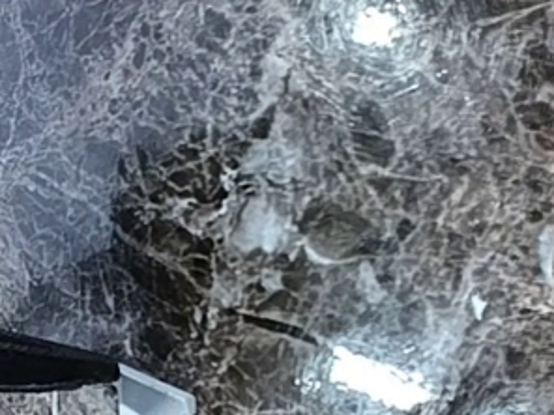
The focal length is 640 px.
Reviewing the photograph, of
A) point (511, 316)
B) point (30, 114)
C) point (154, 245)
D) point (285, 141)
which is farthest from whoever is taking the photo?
point (30, 114)

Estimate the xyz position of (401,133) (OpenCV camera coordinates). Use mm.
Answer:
(19, -12, 99)

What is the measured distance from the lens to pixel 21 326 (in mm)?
178

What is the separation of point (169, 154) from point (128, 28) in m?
0.031

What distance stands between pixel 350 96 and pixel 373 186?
1.5cm

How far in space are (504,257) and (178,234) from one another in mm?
68

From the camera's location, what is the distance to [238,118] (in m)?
0.119

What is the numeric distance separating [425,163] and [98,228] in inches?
3.30

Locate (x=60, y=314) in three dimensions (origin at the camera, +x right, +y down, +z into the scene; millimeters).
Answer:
(-58, 28, 163)

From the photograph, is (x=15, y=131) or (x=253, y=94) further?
(x=15, y=131)

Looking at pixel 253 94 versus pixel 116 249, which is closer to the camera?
pixel 253 94

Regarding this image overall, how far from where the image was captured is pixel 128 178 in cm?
14.0

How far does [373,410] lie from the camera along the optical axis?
0.107 metres

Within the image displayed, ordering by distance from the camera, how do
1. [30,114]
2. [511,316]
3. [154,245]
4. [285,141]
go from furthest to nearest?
1. [30,114]
2. [154,245]
3. [285,141]
4. [511,316]

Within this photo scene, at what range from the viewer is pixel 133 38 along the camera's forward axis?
0.135 metres

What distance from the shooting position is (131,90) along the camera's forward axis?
0.136 metres

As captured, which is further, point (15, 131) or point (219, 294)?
point (15, 131)

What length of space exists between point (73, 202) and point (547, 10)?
11.6 cm

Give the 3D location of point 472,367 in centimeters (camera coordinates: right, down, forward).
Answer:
(3.1, 2.5, 9.5)

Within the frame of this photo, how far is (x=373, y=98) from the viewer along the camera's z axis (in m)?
0.102

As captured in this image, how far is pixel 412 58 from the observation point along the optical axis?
0.317ft

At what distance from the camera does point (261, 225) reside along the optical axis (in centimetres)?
11.8
